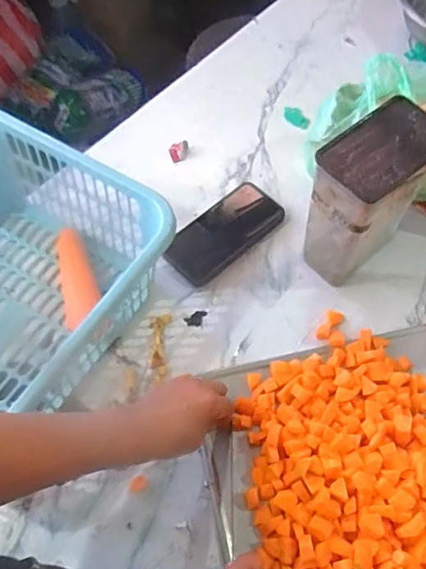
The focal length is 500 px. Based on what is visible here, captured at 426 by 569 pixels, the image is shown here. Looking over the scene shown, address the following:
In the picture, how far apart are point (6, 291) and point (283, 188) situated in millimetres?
398

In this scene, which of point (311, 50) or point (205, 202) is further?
point (311, 50)

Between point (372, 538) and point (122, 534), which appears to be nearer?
point (372, 538)

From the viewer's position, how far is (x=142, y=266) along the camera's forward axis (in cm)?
53.3

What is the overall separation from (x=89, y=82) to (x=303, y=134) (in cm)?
91.6

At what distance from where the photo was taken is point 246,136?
781 mm

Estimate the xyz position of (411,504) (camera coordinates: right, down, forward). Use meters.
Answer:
(0.203, 0.224, 0.466)

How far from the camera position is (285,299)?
2.102ft

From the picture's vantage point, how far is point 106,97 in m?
1.58

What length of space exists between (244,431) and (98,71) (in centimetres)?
126.8

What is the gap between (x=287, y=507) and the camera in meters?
0.48

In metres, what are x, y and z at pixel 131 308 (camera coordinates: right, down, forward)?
(-0.097, 0.032, 0.630)

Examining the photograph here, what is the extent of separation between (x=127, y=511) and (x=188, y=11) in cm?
174.1

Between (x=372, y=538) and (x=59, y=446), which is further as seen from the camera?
(x=372, y=538)

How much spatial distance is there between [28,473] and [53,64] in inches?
52.90

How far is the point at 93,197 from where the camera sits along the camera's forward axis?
640 millimetres

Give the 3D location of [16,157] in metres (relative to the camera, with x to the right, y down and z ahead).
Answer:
(-0.239, -0.151, 0.688)

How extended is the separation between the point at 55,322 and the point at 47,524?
24.0cm

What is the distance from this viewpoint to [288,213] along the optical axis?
71.1 centimetres

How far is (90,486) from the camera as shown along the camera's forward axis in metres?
0.54

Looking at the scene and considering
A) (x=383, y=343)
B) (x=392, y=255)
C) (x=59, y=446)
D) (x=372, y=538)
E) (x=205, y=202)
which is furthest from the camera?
(x=205, y=202)

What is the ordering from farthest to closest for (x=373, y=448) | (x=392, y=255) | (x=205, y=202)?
1. (x=205, y=202)
2. (x=392, y=255)
3. (x=373, y=448)

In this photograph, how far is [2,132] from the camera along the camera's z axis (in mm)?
662
